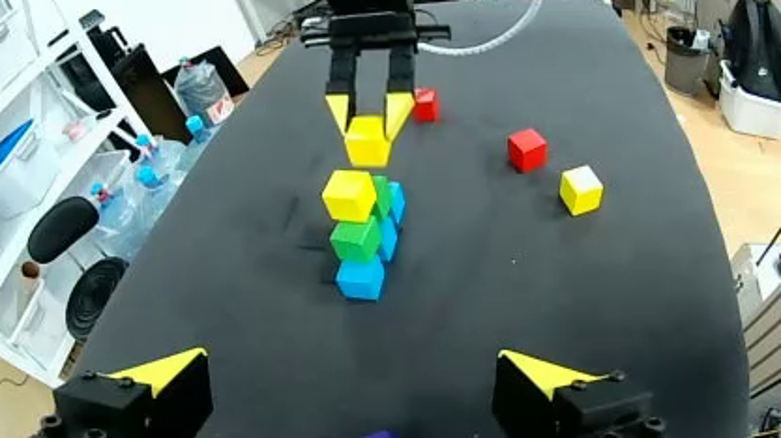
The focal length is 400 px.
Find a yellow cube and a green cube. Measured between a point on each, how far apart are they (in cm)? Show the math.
Yellow cube: pixel (579, 184), depth ≈ 31.2 cm
Green cube: pixel (354, 240), depth ≈ 31.1 cm
Offset in the image plane ≈ 20.8 cm
Depth offset = 31.2 - 31.1 = 0.1 cm
Straight-line distance = √(offset in the image plane² + depth offset²) = √(20.8² + 0.1²) = 20.8 cm
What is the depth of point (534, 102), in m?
0.45
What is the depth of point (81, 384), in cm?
6.3
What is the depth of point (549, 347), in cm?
26.2
